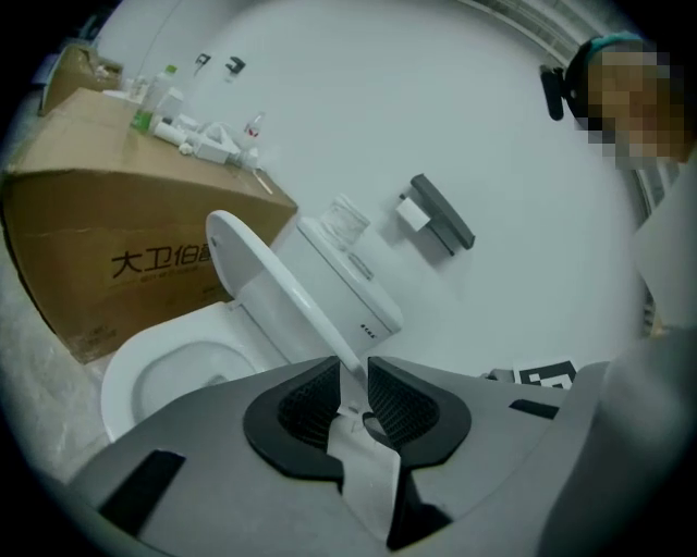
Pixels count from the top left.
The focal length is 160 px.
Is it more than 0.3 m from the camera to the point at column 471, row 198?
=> yes
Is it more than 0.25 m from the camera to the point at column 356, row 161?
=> yes
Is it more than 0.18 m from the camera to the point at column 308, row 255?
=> yes
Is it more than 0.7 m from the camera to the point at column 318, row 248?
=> no
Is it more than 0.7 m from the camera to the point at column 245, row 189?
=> no
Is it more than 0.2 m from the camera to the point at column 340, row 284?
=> yes
